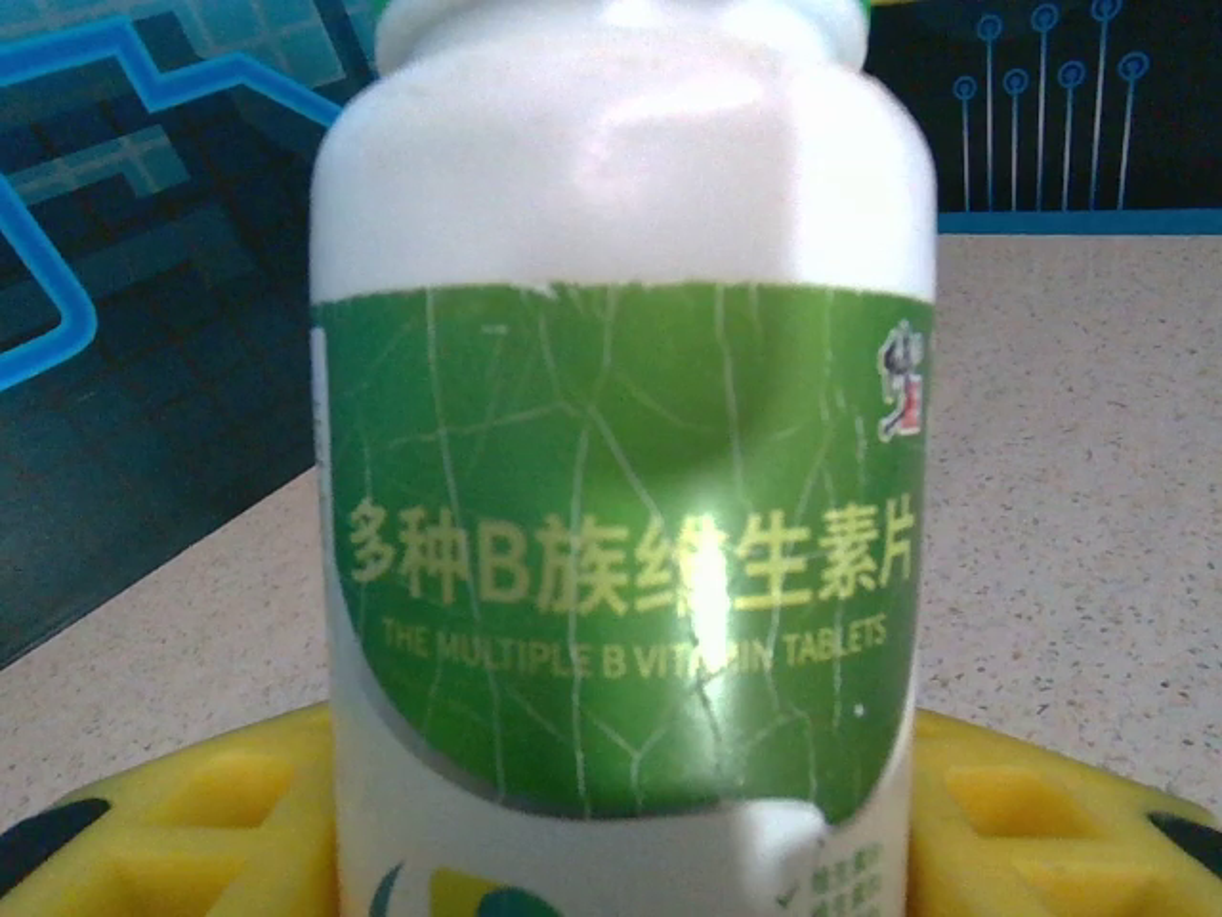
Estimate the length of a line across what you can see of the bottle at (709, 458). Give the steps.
True size ≈ 4.3 cm
Endpoints: (319, 458), (923, 458)
Size in the image = 923 - 319 = 604 px
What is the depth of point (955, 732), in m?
0.08
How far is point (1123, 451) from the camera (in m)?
0.33
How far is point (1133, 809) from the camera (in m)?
0.06
